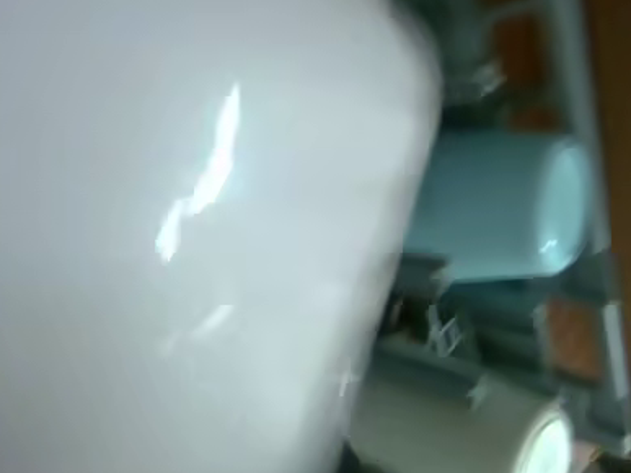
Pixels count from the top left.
[INFO] the small white cup @ [478, 446] depth value: 0.208 meters
[INFO] camera depth of the light-blue cup @ [503, 209]: 0.205 meters
[INFO] point [617, 437] vs point [530, 53] closest: point [530, 53]
